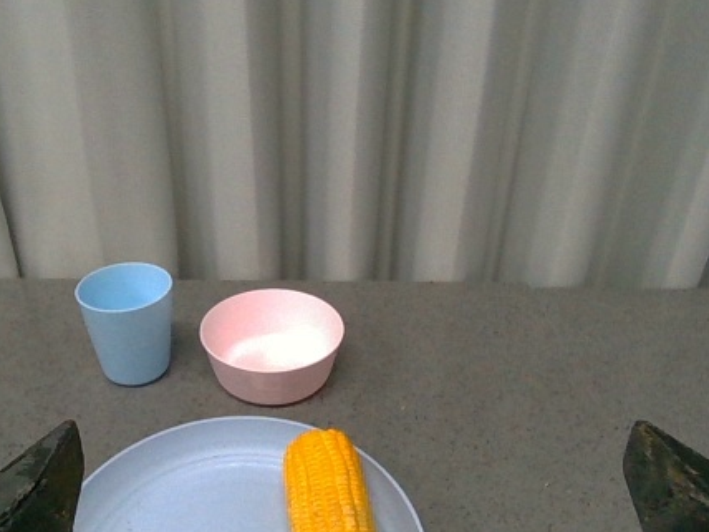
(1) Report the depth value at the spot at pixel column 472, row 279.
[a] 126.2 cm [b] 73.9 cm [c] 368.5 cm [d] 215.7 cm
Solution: b
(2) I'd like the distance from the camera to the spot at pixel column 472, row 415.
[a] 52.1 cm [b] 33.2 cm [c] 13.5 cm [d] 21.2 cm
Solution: a
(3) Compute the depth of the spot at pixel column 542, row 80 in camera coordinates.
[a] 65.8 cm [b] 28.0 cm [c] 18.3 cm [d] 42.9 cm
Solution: a
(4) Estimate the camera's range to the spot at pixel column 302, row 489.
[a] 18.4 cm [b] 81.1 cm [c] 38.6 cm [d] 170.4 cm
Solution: c
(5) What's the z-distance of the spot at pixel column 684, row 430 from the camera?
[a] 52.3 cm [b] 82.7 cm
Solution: a
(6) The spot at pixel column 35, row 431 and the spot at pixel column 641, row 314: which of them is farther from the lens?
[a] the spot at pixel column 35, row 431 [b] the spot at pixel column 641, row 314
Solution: b
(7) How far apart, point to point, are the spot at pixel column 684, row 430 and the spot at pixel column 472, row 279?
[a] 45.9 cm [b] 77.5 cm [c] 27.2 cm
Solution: c
